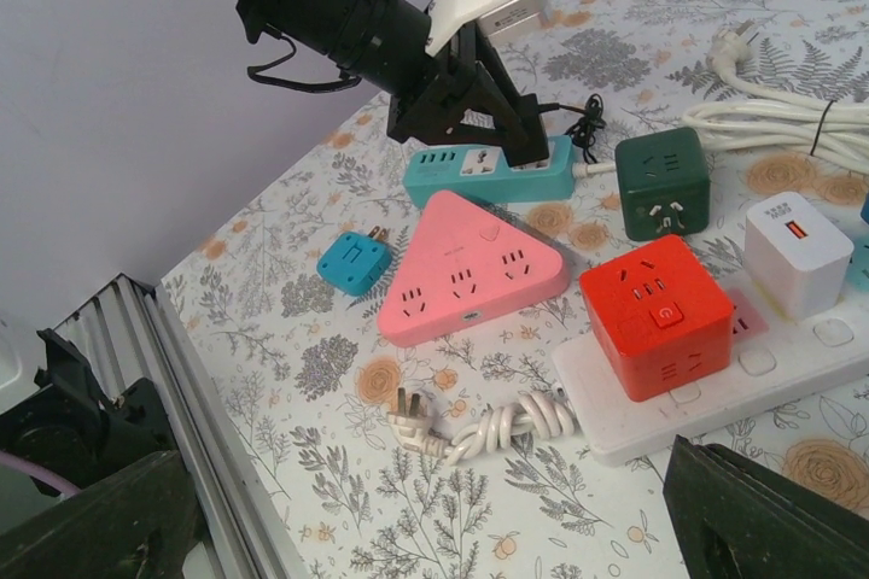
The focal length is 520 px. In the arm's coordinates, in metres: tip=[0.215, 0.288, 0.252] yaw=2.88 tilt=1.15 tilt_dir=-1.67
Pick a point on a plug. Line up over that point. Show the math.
Plug: pixel (798, 250)
Where the gripper would land: below the image
Offset right in the image ≈ 0.136 m
Offset up in the image ≈ 0.151 m
Image right, in the arm's axes = (cos(yaw), sin(yaw)) = (cos(2.88), sin(2.88)) = (-0.966, 0.259)
Image up, in the arm's axes = (-sin(yaw), cos(yaw)) = (-0.259, -0.966)
Move = offset right * image right + offset up * image up = 0.136 * (-0.966, 0.259) + 0.151 * (-0.259, -0.966) = (-0.170, -0.111) m
New position = tip + move = (0.215, 0.288) + (-0.170, -0.111) = (0.045, 0.177) m
Length of the move = sqrt((-0.170)^2 + (-0.111)^2) = 0.203 m
Lined up to begin with (within 0.02 m)? 0.203 >= 0.02, so no
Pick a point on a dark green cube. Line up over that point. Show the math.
Dark green cube: pixel (659, 159)
Where the gripper would land: below the image
Offset right in the image ≈ 0.097 m
Offset up in the image ≈ 0.267 m
Image right, in the arm's axes = (cos(yaw), sin(yaw)) = (cos(2.88), sin(2.88)) = (-0.966, 0.259)
Image up, in the arm's axes = (-sin(yaw), cos(yaw)) = (-0.259, -0.966)
Move = offset right * image right + offset up * image up = 0.097 * (-0.966, 0.259) + 0.267 * (-0.259, -0.966) = (-0.163, -0.233) m
New position = tip + move = (0.215, 0.288) + (-0.163, -0.233) = (0.052, 0.055) m
Length of the move = sqrt((-0.163)^2 + (-0.233)^2) = 0.284 m
Lined up to begin with (within 0.02 m)? 0.284 >= 0.02, so no
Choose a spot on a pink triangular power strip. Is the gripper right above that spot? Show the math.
Pink triangular power strip: pixel (478, 270)
Where the gripper would land: below the image
Offset right in the image ≈ -0.044 m
Offset up in the image ≈ 0.231 m
Image right, in the arm's axes = (cos(yaw), sin(yaw)) = (cos(2.88), sin(2.88)) = (-0.966, 0.259)
Image up, in the arm's axes = (-sin(yaw), cos(yaw)) = (-0.259, -0.966)
Move = offset right * image right + offset up * image up = -0.044 * (-0.966, 0.259) + 0.231 * (-0.259, -0.966) = (-0.017, -0.235) m
New position = tip + move = (0.215, 0.288) + (-0.017, -0.235) = (0.198, 0.053) m
Length of the move = sqrt((-0.017)^2 + (-0.235)^2) = 0.236 m
Lined up (within 0.02 m)? 0.236 >= 0.02, so no
